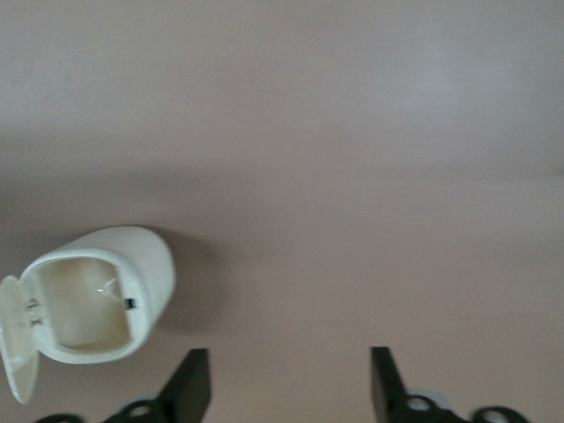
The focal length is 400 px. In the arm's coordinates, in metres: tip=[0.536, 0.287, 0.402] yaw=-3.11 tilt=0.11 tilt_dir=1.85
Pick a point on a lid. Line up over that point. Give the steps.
Lid: pixel (12, 318)
Where the gripper would land: (304, 187)
Gap right in the image ≈ -0.294 m
Gap up in the image ≈ -0.099 m
Image right, in the arm's axes = (cos(yaw), sin(yaw)) = (cos(-3.11), sin(-3.11)) = (-1.000, -0.032)
Image up, in the arm's axes = (-sin(yaw), cos(yaw)) = (0.032, -1.000)
Move = gap right × image right + gap up × image up = -0.294 × (-1.000, -0.032) + (-0.099) × (0.032, -1.000) = (0.291, 0.108) m
New position = tip + move = (0.536, 0.287) + (0.291, 0.108) = (0.827, 0.395) m
Distance to move = √(0.291² + 0.108²) = 0.310 m
Lined up to begin with (within 0.02 m)? 0.310 ≥ 0.02, so no
